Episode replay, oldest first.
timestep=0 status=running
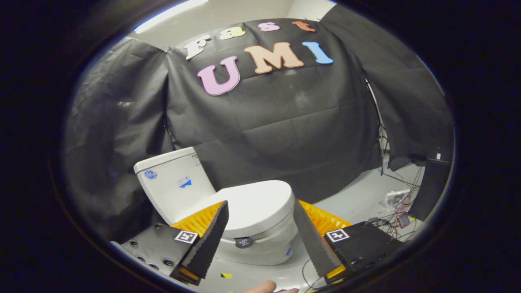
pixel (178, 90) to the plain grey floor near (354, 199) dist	1505 mm
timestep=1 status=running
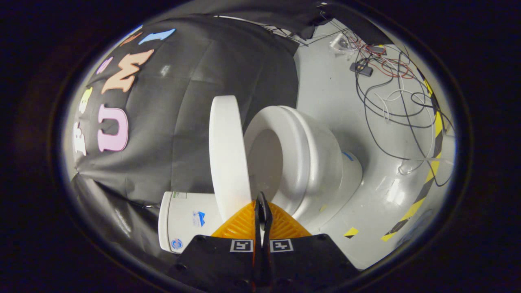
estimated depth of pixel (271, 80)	665 mm
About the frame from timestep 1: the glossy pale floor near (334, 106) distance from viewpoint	534 mm
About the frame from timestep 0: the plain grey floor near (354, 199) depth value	648 mm
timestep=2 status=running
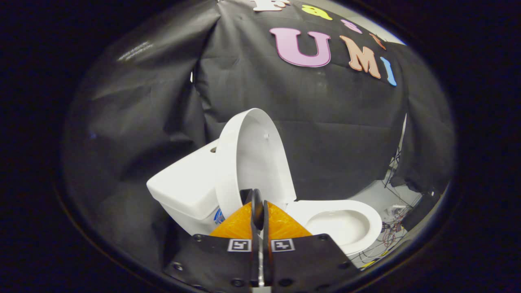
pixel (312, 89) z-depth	528 mm
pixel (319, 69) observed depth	479 mm
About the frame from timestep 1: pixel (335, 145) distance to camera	199 mm
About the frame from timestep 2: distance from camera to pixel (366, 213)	319 mm
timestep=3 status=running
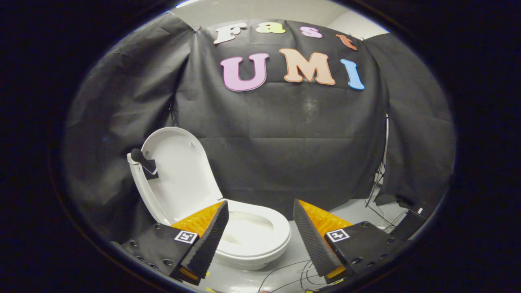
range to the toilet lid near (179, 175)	469 mm
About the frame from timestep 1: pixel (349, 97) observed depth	449 mm
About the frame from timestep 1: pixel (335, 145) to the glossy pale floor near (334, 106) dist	462 mm
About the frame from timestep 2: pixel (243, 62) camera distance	468 mm
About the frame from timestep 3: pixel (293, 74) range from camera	632 mm
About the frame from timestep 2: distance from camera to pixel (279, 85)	523 mm
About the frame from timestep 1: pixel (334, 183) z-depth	188 mm
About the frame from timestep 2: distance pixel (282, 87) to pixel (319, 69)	228 mm
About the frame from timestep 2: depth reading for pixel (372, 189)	846 mm
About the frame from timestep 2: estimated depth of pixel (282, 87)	528 mm
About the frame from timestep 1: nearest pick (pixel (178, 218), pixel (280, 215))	Pixel (280, 215)
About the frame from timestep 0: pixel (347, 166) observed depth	779 mm
